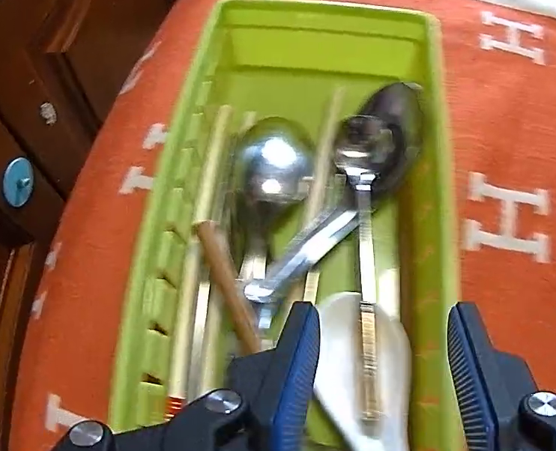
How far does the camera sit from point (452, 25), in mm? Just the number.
278
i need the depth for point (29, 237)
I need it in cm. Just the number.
35.2
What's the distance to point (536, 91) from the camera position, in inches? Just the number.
9.8
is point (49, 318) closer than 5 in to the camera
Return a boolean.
False
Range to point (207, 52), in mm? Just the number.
219
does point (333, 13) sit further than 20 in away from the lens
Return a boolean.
False
